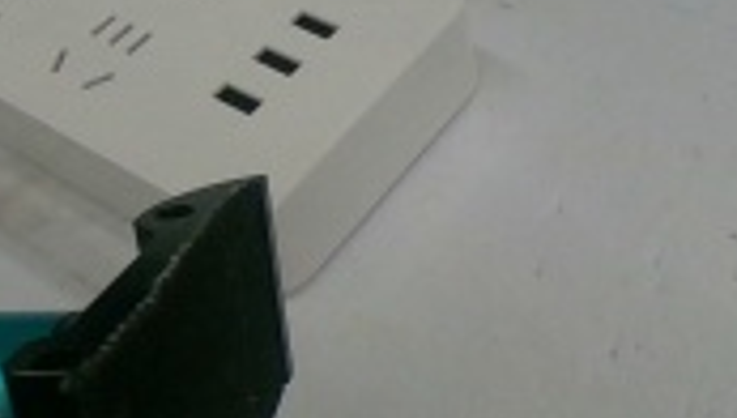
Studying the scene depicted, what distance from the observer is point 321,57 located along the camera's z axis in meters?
0.231

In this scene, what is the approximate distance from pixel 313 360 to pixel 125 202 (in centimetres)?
6.2

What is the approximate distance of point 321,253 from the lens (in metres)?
0.226

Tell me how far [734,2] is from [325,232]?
13.8cm

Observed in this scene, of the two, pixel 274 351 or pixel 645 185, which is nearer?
pixel 274 351

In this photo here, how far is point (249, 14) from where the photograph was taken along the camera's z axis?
0.804ft

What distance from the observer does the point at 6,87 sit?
0.245 meters

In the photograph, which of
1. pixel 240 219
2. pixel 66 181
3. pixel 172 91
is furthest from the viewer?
pixel 66 181

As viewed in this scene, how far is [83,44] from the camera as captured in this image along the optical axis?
0.249 m

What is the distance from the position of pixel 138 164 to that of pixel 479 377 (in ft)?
0.295

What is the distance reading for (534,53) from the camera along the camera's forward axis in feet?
0.859

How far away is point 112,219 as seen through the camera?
0.829 ft

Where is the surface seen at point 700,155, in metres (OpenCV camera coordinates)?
(0.086, -0.014, 0.230)

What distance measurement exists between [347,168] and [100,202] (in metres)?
0.072

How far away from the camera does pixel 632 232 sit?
0.220 metres

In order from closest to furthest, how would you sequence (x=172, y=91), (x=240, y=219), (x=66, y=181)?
(x=240, y=219) < (x=172, y=91) < (x=66, y=181)

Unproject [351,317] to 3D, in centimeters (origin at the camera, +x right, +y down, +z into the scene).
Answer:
(-0.3, 2.6, 22.1)

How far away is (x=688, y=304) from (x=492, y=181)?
2.37 inches

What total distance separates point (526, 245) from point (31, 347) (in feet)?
0.515

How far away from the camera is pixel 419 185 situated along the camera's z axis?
0.791ft

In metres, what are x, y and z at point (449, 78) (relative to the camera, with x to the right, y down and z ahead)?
(0.022, -0.033, 0.241)

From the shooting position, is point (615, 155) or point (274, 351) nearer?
point (274, 351)

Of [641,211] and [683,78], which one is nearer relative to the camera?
[641,211]
